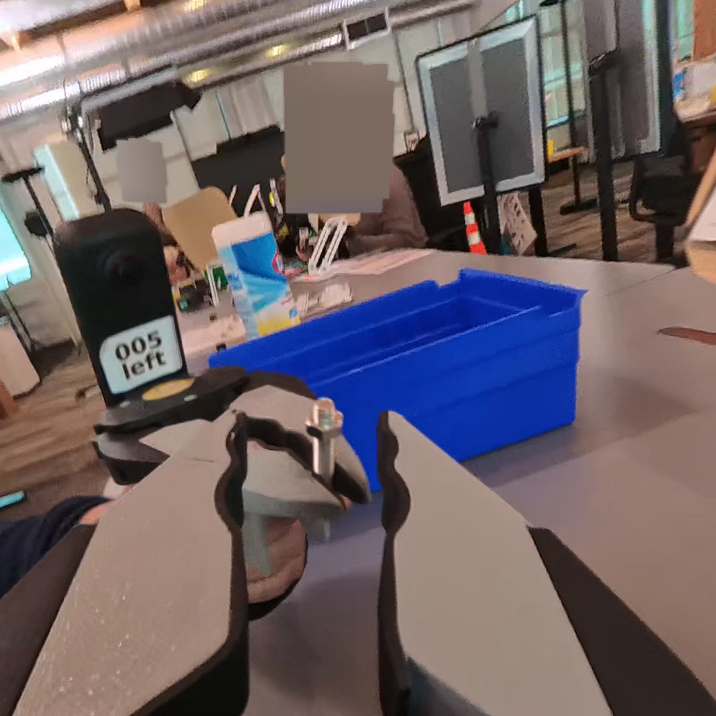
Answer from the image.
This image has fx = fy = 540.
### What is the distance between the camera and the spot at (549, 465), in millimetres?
389 mm

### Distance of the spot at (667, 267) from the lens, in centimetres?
76.8 cm

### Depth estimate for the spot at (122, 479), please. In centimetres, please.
20.0 cm

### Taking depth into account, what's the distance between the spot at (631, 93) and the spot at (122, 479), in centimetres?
109.1 cm

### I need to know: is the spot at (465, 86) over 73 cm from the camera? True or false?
true

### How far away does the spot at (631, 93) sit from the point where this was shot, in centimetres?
103.9 cm

